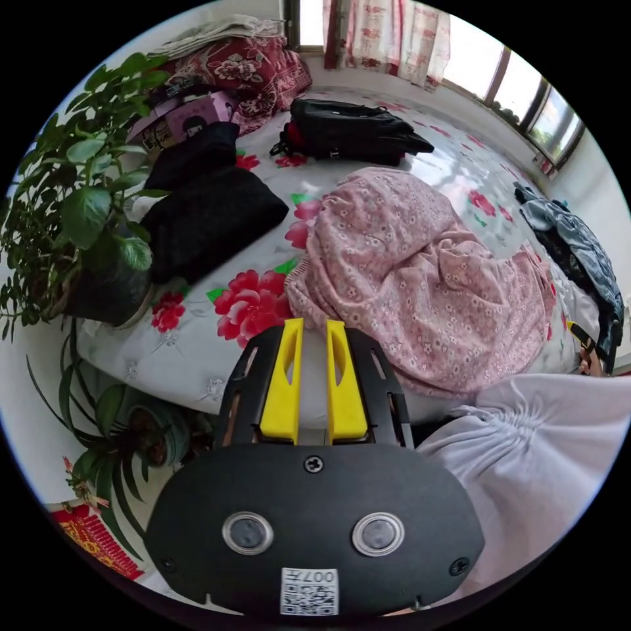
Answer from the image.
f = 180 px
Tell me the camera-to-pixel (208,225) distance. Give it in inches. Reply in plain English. It's 10.0 in away.
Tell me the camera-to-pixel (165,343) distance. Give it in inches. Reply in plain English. It's 9.5 in away.
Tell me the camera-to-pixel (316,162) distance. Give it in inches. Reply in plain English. It's 14.3 in away.
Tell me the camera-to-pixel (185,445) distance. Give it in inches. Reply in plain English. It's 20.1 in away.
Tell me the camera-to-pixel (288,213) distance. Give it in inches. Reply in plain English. It's 12.2 in away.
